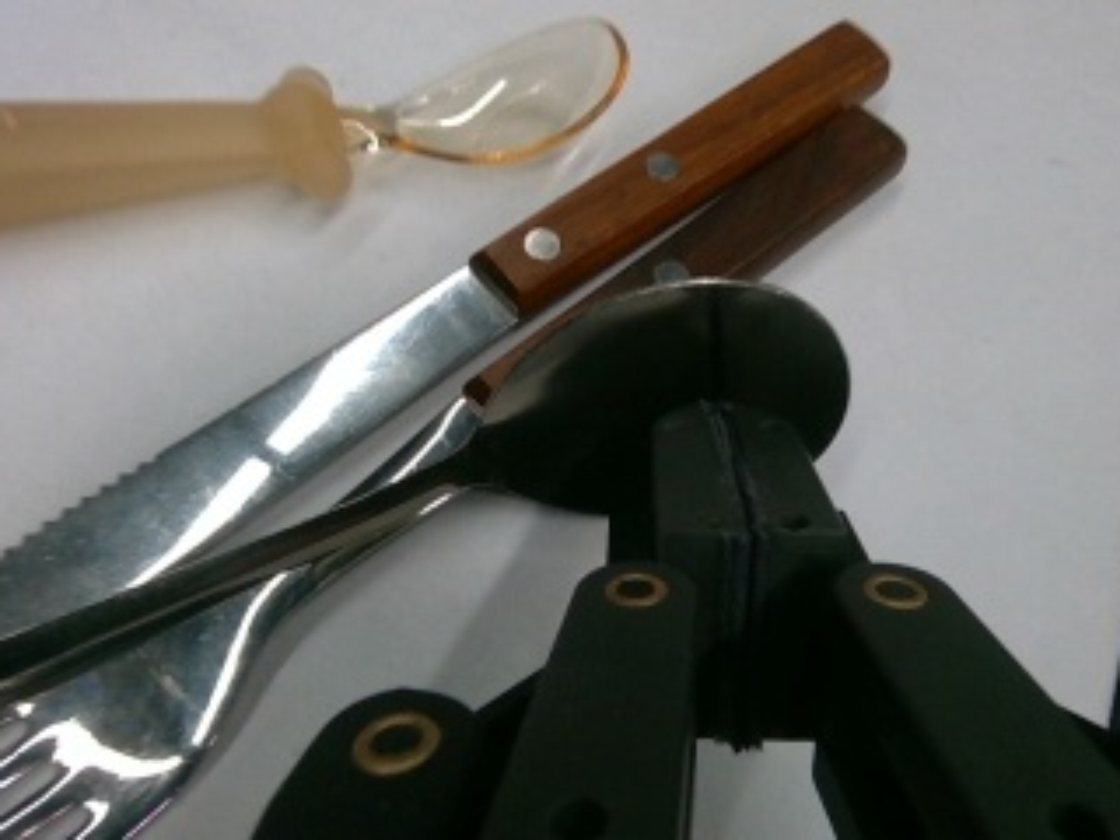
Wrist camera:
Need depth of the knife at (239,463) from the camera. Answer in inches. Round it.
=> It's roughly 4 in from the lens.
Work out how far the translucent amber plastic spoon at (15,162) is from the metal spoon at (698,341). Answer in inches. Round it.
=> I get 4 in.
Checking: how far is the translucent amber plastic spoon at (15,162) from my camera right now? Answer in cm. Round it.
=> The translucent amber plastic spoon at (15,162) sits about 11 cm away.
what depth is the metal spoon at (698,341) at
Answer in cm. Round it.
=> I'd say 9 cm.
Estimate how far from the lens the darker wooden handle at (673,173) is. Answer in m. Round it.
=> I'd say 0.13 m.
